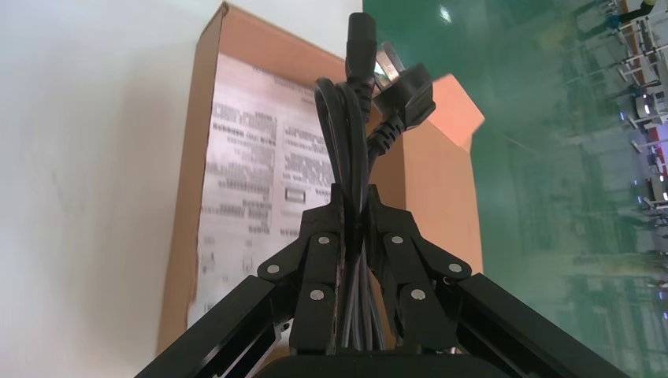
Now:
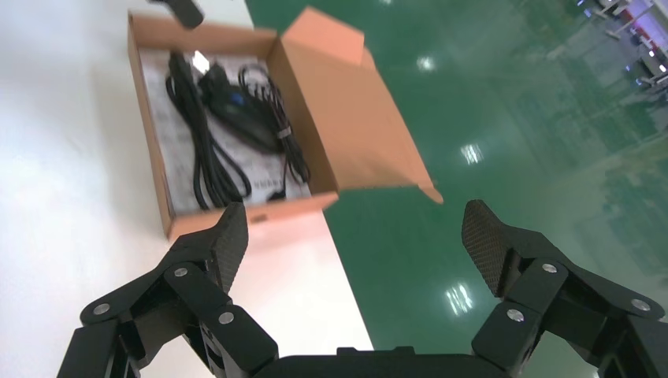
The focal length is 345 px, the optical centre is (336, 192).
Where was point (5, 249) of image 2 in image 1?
out of view
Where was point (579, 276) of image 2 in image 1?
on the gripper
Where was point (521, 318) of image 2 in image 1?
on the gripper
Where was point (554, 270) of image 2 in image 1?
on the gripper
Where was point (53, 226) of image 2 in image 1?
out of view
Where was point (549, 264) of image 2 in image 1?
on the gripper
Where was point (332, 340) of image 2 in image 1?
out of view
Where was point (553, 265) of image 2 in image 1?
on the gripper
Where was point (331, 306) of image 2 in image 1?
out of view
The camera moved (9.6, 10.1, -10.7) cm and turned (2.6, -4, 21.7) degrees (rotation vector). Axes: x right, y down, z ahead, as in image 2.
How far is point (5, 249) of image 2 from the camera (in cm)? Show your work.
Same point in image 1: out of view, so can't triangulate
Estimated depth ≈ 26.2 cm
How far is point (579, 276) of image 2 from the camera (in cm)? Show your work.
Same point in image 1: it moves with the camera, so can't triangulate
Estimated depth ≈ 9.7 cm
